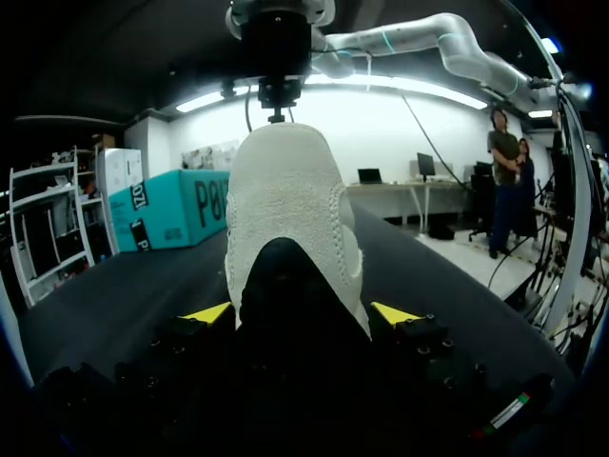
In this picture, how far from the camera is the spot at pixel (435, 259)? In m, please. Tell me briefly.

The estimated depth of the spot at pixel (435, 259) from the camera is 0.207 m.

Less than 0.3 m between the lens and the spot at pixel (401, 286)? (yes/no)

Yes

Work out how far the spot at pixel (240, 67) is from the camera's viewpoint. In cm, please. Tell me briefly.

Along the camera's viewing axis, the spot at pixel (240, 67) is 12.8 cm out.

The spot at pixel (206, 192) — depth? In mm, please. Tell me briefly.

Seen from the camera, the spot at pixel (206, 192) lies at a depth of 425 mm.

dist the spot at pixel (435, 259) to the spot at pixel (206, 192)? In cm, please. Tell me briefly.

The spot at pixel (435, 259) and the spot at pixel (206, 192) are 46.1 cm apart.

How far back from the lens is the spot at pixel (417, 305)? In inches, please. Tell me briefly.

The distance between the lens and the spot at pixel (417, 305) is 5.3 in.

